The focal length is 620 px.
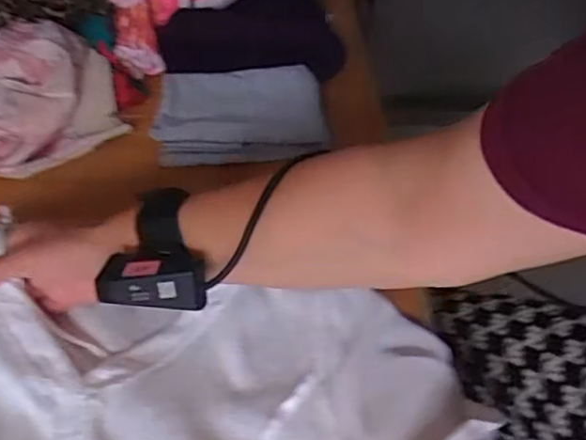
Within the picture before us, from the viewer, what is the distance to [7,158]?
2.067 ft

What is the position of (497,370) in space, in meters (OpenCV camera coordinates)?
(0.177, 0.131, 0.566)

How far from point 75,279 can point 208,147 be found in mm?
242

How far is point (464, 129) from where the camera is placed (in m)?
0.318

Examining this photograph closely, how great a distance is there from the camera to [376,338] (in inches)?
19.70

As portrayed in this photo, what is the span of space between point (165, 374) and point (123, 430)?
2.07 inches

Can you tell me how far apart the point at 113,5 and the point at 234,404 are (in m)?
0.501

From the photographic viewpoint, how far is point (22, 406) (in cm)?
43.7

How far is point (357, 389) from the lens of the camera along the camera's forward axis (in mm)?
468

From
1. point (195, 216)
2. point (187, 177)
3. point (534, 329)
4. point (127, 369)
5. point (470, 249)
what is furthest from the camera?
point (187, 177)

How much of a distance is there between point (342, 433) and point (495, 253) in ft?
0.619

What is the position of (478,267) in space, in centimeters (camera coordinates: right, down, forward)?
(9.8, 2.5, 34.0)

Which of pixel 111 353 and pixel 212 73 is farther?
pixel 212 73

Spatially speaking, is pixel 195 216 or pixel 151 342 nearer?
pixel 195 216

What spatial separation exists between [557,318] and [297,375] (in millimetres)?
244

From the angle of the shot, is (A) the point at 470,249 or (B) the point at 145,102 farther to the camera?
(B) the point at 145,102

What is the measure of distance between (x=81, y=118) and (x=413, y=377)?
44.9 centimetres

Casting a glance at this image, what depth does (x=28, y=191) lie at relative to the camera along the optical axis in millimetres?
620

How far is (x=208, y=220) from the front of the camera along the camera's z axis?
0.411m

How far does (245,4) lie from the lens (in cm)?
77.5

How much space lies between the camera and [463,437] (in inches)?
16.10

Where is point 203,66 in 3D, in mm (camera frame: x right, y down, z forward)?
(-108, -184, 728)

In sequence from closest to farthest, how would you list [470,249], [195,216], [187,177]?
[470,249]
[195,216]
[187,177]
